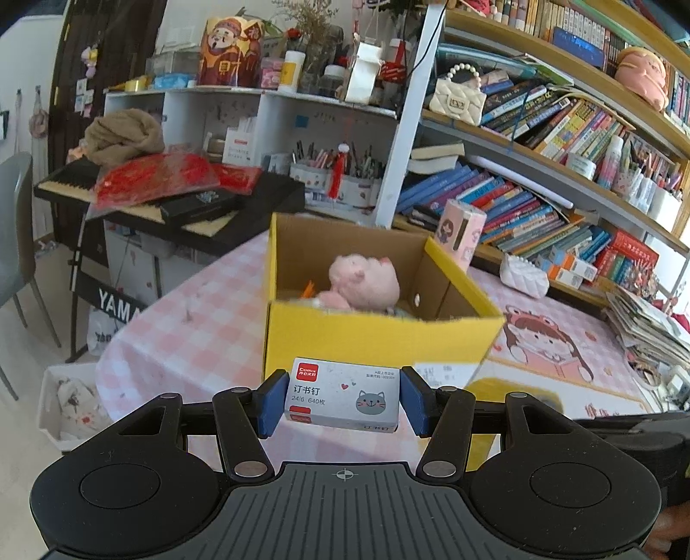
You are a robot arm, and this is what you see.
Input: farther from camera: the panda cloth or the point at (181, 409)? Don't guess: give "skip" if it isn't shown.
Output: skip
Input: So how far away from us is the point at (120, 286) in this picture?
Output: Looks like 46.4 inches.
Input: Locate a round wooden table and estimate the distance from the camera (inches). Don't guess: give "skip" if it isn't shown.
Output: skip
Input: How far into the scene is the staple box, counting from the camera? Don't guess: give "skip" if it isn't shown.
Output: Roughly 5.1 inches.
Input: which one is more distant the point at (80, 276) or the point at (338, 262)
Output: the point at (80, 276)
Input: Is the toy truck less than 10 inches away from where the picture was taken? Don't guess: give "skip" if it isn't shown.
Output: skip
